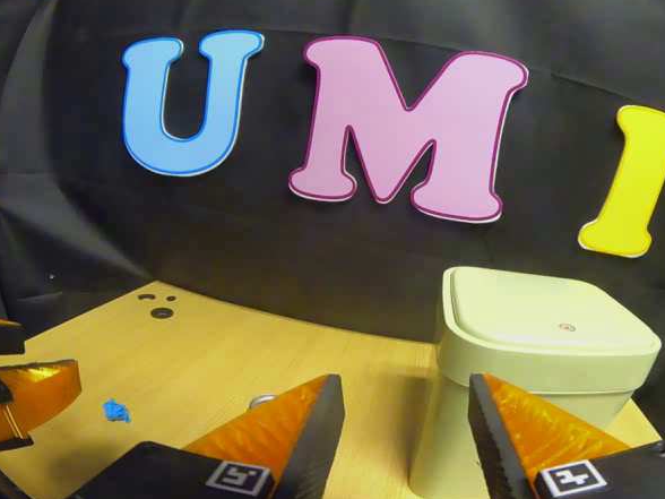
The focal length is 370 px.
| the spot at (x=308, y=180)-the spot at (x=192, y=415) closer to camera | The spot at (x=192, y=415) |
| the spot at (x=291, y=77) vs the spot at (x=529, y=447) nearer | The spot at (x=529, y=447) |
| the spot at (x=510, y=293) compared to the spot at (x=639, y=153), nearer | The spot at (x=510, y=293) |
| viewer distance to the spot at (x=227, y=180) | 640 millimeters |
| real distance the spot at (x=291, y=77) to the spot at (x=529, y=447) | 604 millimeters |
